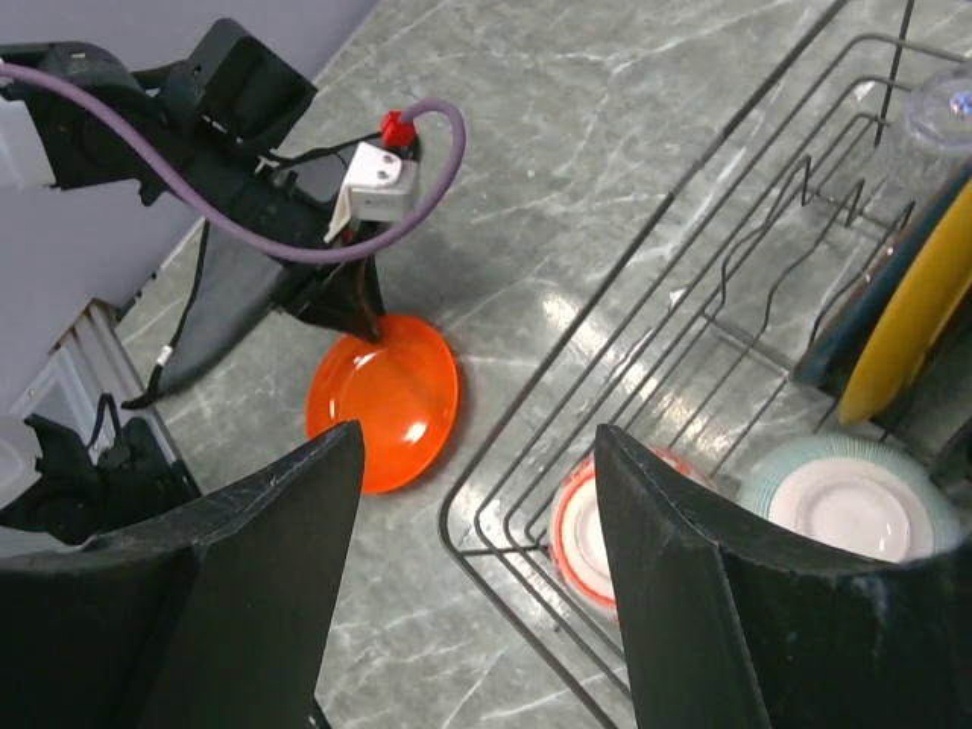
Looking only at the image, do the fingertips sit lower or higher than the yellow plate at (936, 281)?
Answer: Lower.
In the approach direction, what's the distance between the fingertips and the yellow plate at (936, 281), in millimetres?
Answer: Approximately 105mm.
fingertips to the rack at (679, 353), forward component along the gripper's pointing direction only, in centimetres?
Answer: Approximately 19.6cm.
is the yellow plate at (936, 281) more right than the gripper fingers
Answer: Yes.
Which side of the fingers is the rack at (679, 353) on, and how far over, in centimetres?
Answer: 13.3cm right.
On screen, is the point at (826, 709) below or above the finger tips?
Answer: Below.
